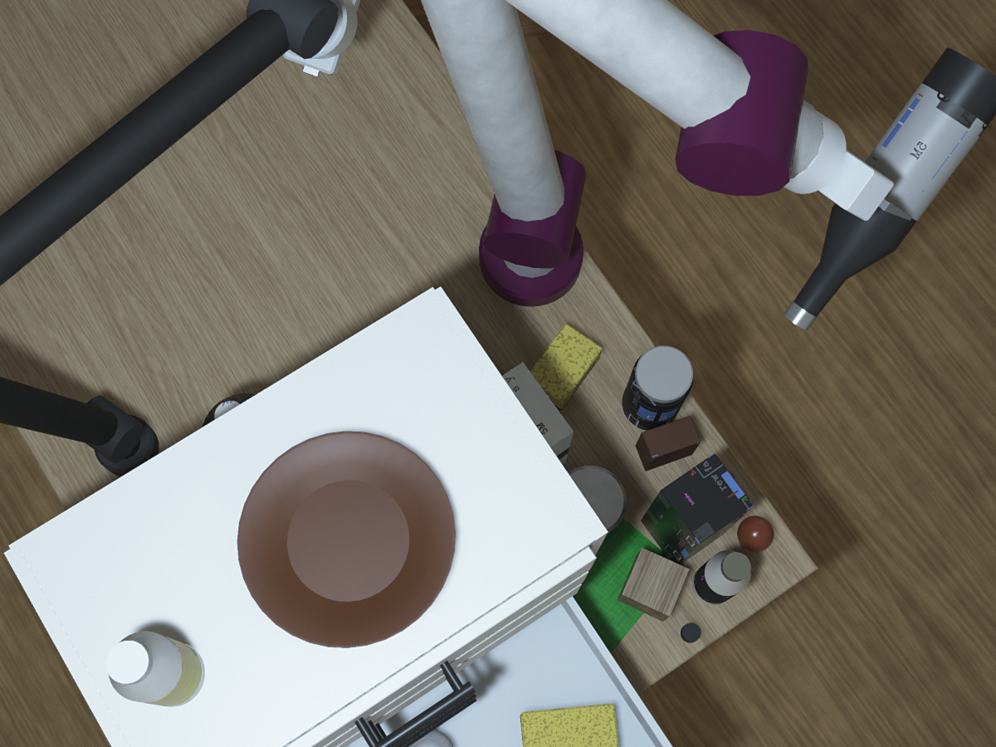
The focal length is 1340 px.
How far away from the viewer does the cap at (690, 632) sit?
A. 3.38 meters
B. 1.55 meters
Answer: B. 1.55 meters
How far does the camera sit from the jar at (657, 387)?
A. 1.50 meters
B. 2.46 meters
C. 0.91 meters
Answer: A. 1.50 meters
Is the box at (695, 510) or the surface at (84, 278) the nearer one?
A. the box at (695, 510)
B. the surface at (84, 278)
Answer: A. the box at (695, 510)
Determine the distance from the ball at (755, 534) to the box at (695, 510).
A. 0.17 meters
B. 0.08 meters
Answer: A. 0.17 meters
Measure the straight-line distance from the cap at (690, 632) to the jar at (657, 387).
A. 0.05 meters
B. 0.09 meters
C. 0.17 meters
D. 0.29 meters
Answer: D. 0.29 meters
Estimate depth: the ball at (755, 534).
A. 1.55 meters
B. 1.04 meters
Answer: A. 1.55 meters
